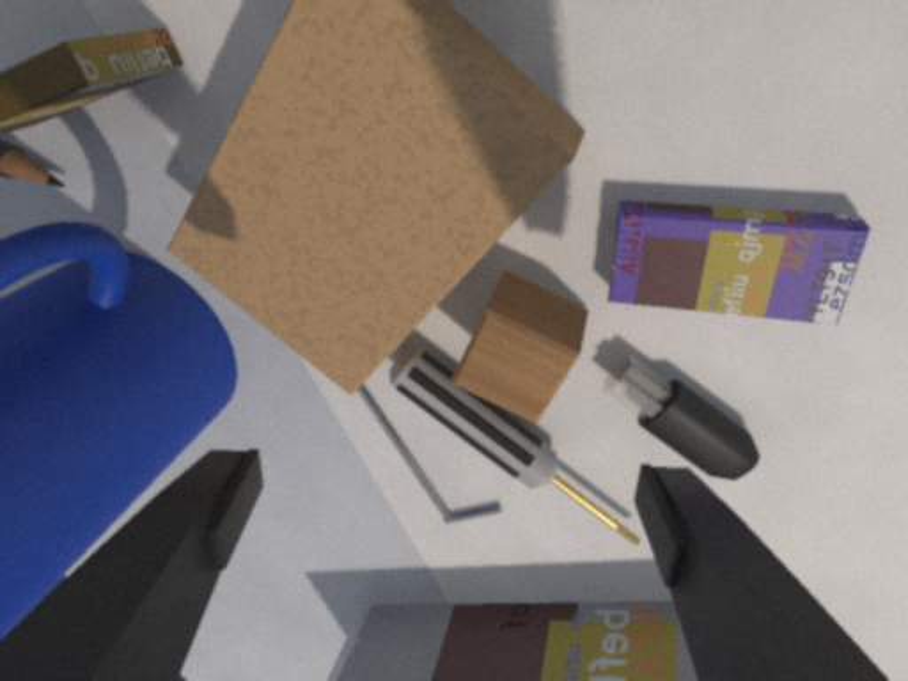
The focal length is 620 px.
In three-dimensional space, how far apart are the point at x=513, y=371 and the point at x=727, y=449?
about 0.067 m
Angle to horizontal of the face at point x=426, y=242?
about 0°
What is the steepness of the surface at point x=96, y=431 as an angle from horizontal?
about 90°
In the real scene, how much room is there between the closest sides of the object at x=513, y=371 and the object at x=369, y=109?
about 0.010 m
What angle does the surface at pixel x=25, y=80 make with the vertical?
about 90°
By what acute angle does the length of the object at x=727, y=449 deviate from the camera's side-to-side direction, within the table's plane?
about 33°
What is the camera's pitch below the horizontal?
about 55°
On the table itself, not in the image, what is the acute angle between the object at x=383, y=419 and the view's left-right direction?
about 60°
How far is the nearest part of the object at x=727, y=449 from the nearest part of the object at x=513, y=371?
about 0.015 m
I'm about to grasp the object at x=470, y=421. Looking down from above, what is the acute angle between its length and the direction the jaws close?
about 33°
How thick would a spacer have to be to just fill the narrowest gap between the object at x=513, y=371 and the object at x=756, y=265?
about 0.009 m
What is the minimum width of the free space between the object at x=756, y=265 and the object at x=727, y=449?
about 0.020 m
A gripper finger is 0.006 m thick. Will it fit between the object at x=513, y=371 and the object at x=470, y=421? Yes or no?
yes
